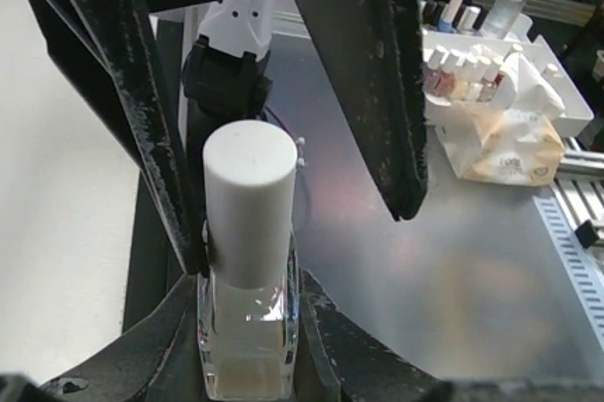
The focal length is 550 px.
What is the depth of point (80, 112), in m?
0.640
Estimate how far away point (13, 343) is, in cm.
46.1
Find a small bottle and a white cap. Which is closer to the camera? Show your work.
Small bottle: at (451, 9), depth ≈ 84.5 cm
White cap: at (248, 153), depth ≈ 9.7 cm
Comparison: 9.7 < 84.5
Closer to the camera: white cap
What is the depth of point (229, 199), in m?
0.098
